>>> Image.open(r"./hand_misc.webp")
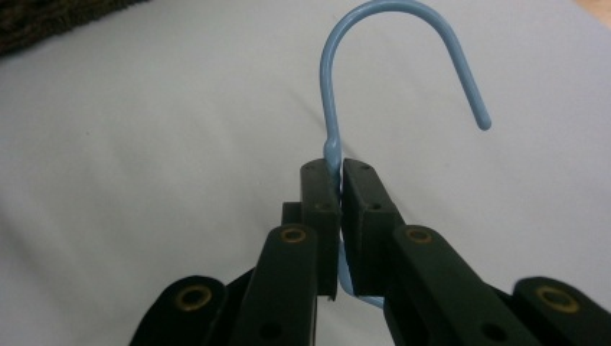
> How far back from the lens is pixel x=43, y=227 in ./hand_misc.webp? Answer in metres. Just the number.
0.158
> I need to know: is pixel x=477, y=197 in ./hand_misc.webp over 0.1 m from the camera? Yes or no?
Yes.
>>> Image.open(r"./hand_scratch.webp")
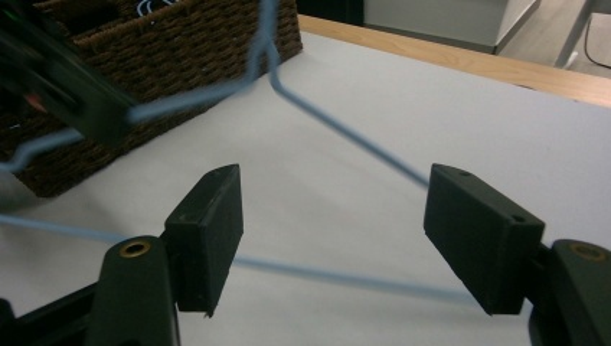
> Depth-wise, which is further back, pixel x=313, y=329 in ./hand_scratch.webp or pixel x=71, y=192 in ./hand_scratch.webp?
pixel x=71, y=192 in ./hand_scratch.webp
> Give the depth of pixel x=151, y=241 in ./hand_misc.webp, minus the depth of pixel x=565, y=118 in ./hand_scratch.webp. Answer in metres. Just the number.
-0.143
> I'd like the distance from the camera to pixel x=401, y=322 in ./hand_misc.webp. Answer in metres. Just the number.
0.066
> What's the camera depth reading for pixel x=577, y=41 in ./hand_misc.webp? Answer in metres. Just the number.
0.214
